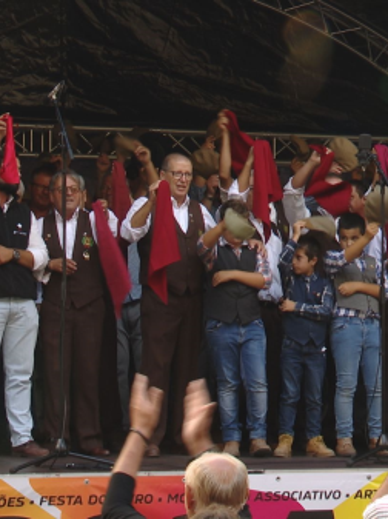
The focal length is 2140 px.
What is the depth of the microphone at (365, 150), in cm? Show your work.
Edges: (363, 133), (365, 166)
Real span across the line of sight ≈ 17.8 cm
Apparent span = √((365 − 363)² + (166 − 133)²) = 33 px
Depth = focal length × real span ÷ apparent span = 2140 × 17.8 ÷ 33 = 1154.3 cm
